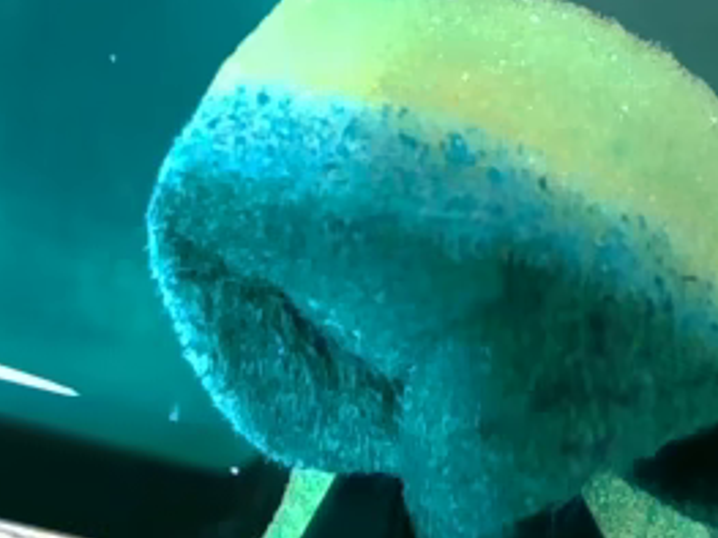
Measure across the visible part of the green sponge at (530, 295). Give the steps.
True size: about 4.4 cm
Opposite edges: (403, 480), (684, 73)
Size in the image = sqrt((684 - 403)^2 + (480 - 73)^2) = 495 px
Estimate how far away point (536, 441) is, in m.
0.075
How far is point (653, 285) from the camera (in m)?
0.067
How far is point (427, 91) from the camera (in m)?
0.069
